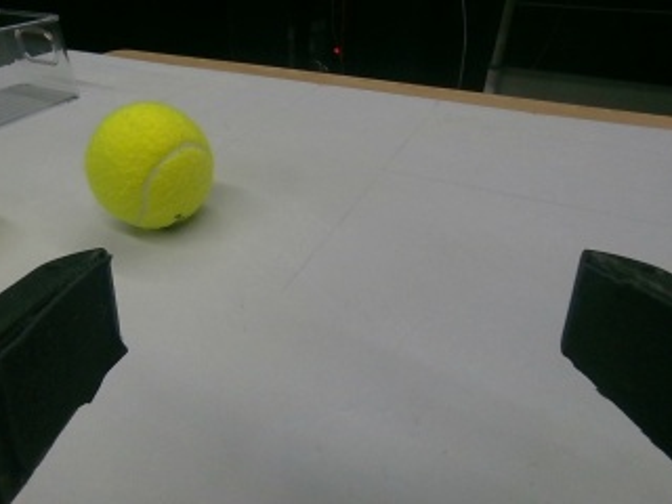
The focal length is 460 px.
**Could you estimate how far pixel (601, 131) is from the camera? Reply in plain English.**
Pixel (601, 131) has a depth from the camera of 368 mm.

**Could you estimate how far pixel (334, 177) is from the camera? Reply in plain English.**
Pixel (334, 177) has a depth from the camera of 299 mm.

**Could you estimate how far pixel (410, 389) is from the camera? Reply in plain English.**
Pixel (410, 389) has a depth from the camera of 172 mm.

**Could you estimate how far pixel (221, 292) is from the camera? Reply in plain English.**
Pixel (221, 292) has a depth from the camera of 209 mm.

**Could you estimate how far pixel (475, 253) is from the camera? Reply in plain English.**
Pixel (475, 253) has a depth from the camera of 240 mm.

